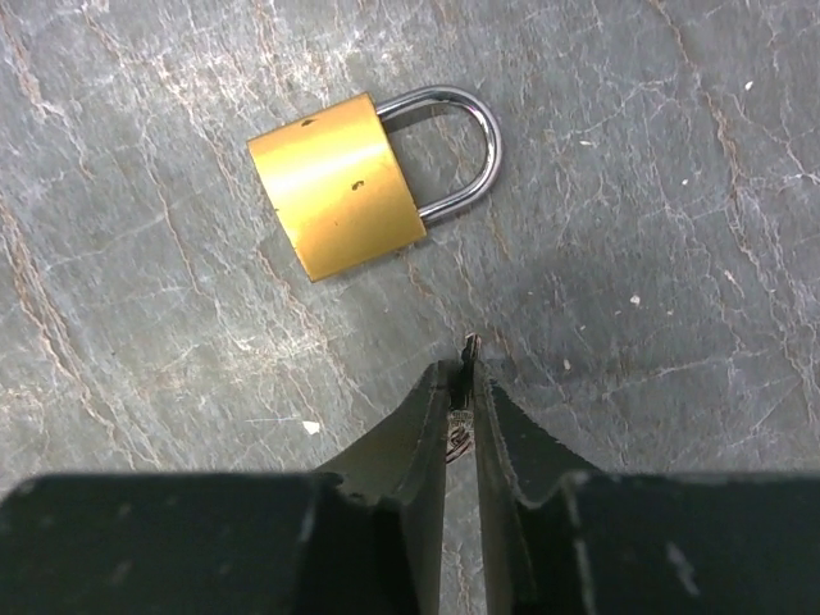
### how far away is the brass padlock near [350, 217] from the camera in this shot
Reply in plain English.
From the lens, the brass padlock near [350, 217] is about 13.1 cm away.

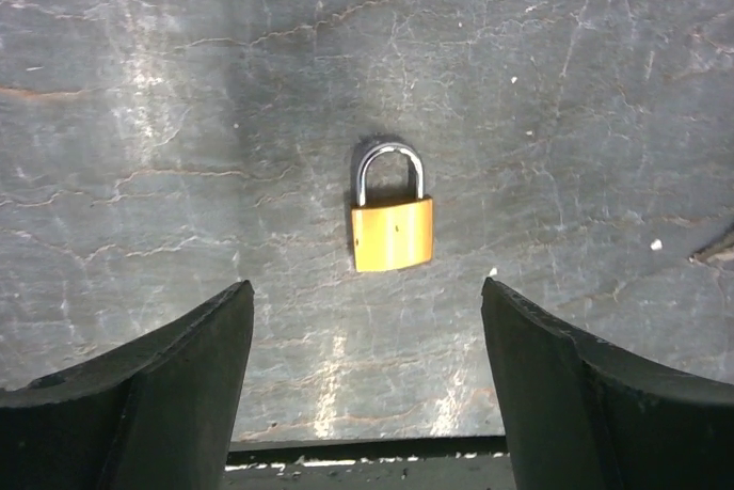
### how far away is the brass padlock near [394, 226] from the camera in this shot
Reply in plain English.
From the lens, the brass padlock near [394, 226] is about 20.1 cm away.

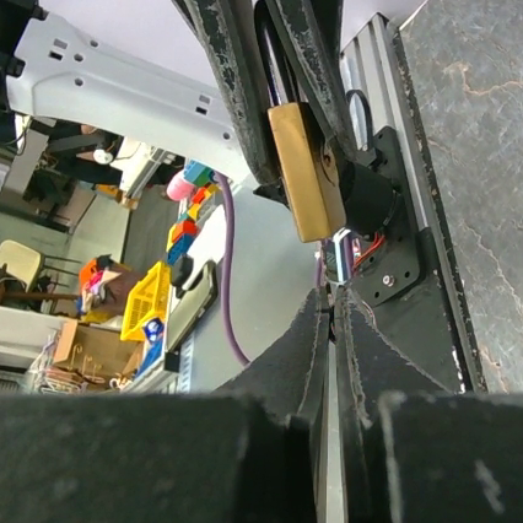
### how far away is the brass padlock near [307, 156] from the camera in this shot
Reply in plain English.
From the lens, the brass padlock near [307, 156] is about 11.6 cm away.

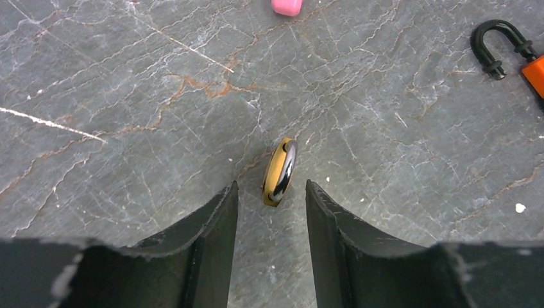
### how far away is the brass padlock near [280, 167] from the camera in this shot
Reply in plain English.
From the lens, the brass padlock near [280, 167] is about 14.0 cm away.

